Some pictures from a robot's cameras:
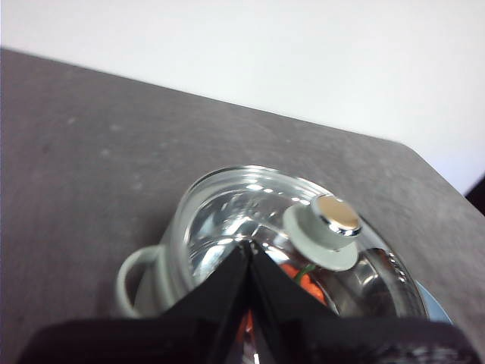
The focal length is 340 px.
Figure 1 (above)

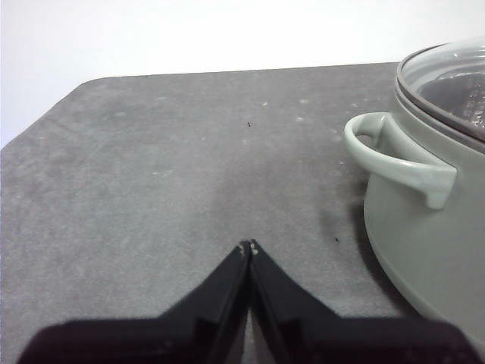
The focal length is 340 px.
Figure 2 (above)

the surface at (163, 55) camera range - 29 inches.
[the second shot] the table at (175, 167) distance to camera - 16 inches.
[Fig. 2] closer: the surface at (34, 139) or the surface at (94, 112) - The surface at (34, 139).
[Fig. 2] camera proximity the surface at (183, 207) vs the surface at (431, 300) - The surface at (431, 300).
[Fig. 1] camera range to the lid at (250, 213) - 15 inches.
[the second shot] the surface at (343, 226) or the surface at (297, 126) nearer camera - The surface at (343, 226).
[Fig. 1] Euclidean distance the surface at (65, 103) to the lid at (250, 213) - 15 inches.
